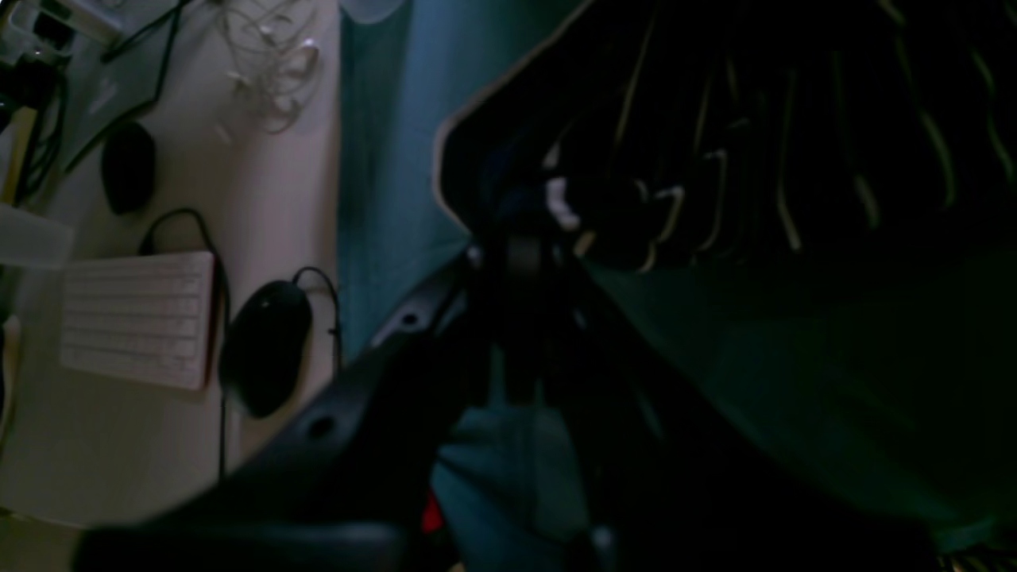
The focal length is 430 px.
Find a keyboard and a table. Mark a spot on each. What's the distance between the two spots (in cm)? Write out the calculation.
Keyboard: at (140, 317), depth ≈ 43.1 cm
Table: at (390, 159), depth ≈ 32.3 cm
Gap in the image plane ≈ 31.1 cm
Depth gap = 43.1 − 32.3 = 10.8 cm
Distance = √(gap in the image plane² + depth gap²) = √(31.1² + 10.8²) = 32.9 cm
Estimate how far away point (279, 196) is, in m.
0.383
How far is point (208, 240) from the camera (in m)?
0.424
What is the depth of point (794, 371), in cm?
19.1
